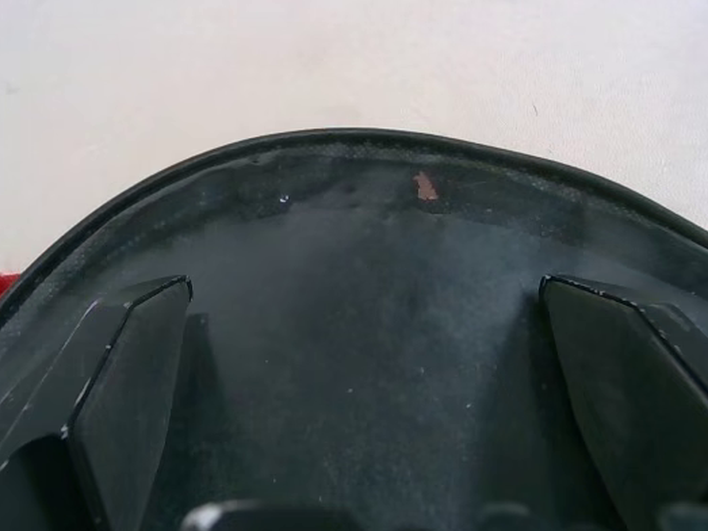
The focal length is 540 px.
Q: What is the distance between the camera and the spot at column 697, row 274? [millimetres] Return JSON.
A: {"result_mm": 105}
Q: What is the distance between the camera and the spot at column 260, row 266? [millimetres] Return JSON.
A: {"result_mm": 113}
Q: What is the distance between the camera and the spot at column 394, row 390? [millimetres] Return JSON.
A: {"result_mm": 99}
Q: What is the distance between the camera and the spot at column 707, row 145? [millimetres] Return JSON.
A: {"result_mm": 136}
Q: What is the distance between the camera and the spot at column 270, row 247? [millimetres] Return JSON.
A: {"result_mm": 115}
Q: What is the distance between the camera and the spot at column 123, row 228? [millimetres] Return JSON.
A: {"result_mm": 117}
